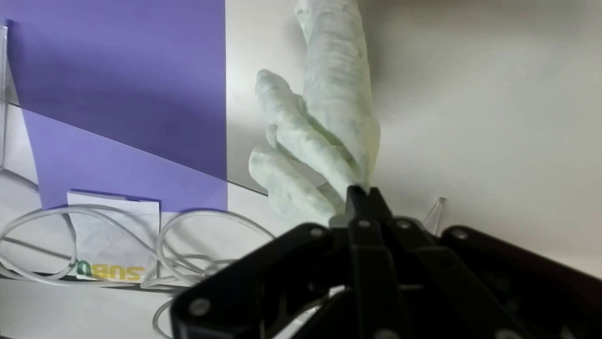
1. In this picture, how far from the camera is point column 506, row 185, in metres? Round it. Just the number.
0.53
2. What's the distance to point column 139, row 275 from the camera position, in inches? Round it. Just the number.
21
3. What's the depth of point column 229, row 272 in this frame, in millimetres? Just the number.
98
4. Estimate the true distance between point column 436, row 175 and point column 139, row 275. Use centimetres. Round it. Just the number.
48
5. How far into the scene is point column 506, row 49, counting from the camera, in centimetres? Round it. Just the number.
44
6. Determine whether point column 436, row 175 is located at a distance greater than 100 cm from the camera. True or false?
False.
